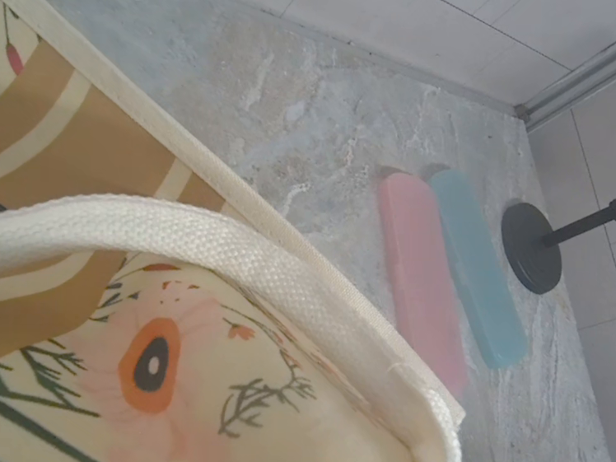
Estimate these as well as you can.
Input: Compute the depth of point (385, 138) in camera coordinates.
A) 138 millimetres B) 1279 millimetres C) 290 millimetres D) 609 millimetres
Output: D) 609 millimetres
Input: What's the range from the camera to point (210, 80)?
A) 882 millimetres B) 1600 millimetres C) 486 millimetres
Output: C) 486 millimetres
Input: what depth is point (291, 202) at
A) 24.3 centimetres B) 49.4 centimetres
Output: B) 49.4 centimetres
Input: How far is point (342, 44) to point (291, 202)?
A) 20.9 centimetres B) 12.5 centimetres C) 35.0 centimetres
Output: A) 20.9 centimetres
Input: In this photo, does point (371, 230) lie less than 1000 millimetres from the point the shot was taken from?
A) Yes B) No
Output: A) Yes
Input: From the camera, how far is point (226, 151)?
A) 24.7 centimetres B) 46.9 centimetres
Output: B) 46.9 centimetres
